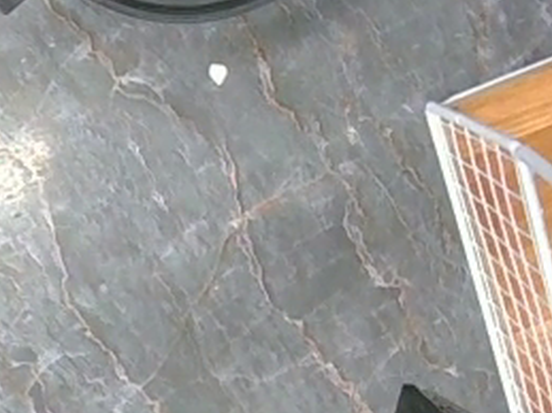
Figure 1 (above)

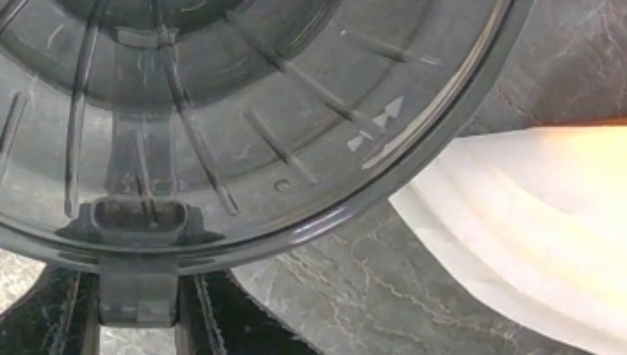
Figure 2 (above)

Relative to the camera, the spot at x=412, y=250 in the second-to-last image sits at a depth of 14.6in.
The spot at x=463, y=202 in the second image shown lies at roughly 10.9in from the camera.
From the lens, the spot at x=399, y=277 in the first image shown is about 14.7in away.
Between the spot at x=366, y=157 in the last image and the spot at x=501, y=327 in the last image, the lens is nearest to the spot at x=366, y=157 in the last image.
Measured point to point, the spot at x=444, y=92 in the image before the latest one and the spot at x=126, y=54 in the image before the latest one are 4.6in apart.
